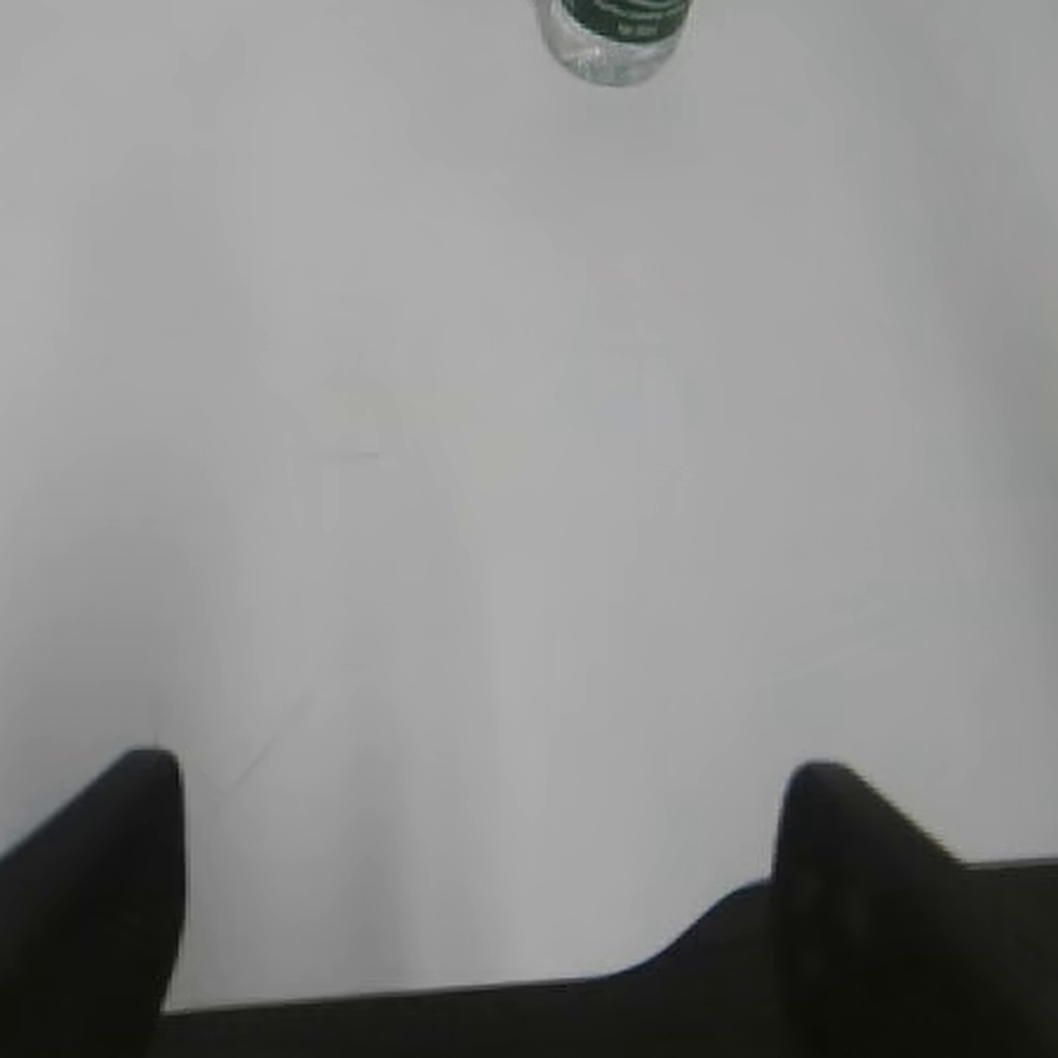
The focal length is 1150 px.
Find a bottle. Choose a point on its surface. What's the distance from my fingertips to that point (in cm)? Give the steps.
Where the fingertips would meet: at (494, 809), depth ≈ 12.0 cm
Bottle: at (617, 27), depth ≈ 49.1 cm
Forward = object depth - fingertip depth = 49.1 - 12.0 = 37.1 cm
Right of the fingertips ≈ 5.9 cm
Down from the fingertips ≈ -23.3 cm
Total distance = √(forward² + right² + down²) = √(37.1² + 5.9² + (-23.3)²) = 44.2 cm
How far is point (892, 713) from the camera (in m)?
0.388
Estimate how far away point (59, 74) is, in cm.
49.0
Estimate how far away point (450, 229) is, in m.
0.471
